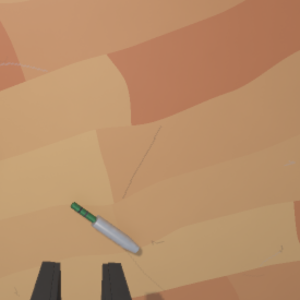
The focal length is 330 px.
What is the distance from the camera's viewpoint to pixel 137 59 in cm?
14.2

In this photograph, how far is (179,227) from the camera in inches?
6.58

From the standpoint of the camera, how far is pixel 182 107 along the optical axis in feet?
0.494

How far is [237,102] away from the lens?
0.153 meters

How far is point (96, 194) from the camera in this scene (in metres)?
0.157

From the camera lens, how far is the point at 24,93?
139 mm

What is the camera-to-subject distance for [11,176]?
14.8 centimetres

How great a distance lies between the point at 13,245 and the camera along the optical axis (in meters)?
0.159
